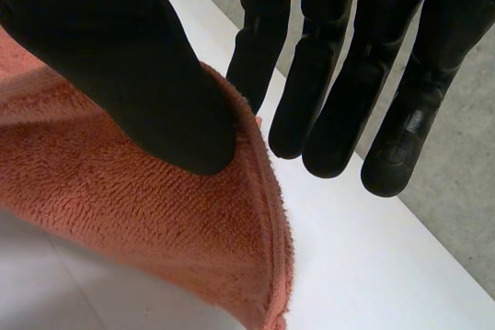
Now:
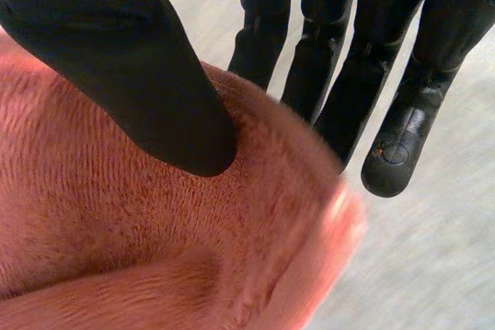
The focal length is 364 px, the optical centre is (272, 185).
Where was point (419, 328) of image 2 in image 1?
out of view
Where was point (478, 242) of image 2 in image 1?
out of view
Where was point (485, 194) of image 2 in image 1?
out of view
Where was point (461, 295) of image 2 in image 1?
out of view
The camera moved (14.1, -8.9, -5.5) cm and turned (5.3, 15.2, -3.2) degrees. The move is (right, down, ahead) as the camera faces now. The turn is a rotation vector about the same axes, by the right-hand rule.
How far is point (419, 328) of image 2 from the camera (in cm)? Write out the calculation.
Same point in image 1: out of view, so can't triangulate
Depth by eye ~ 61.9 cm
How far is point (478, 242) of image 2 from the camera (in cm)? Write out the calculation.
Same point in image 1: out of view, so can't triangulate
Depth by eye ~ 59.0 cm
